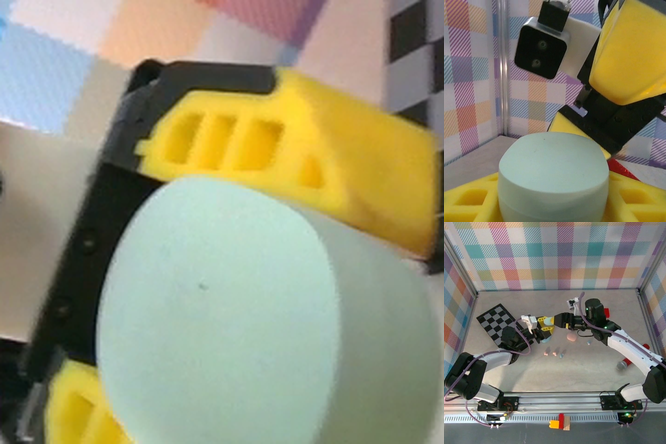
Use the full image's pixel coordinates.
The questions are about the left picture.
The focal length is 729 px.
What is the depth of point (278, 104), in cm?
12.5
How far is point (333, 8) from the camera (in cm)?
67.0
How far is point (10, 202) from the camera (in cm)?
17.2
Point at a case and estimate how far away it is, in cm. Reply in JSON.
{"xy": [274, 346], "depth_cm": 8.9}
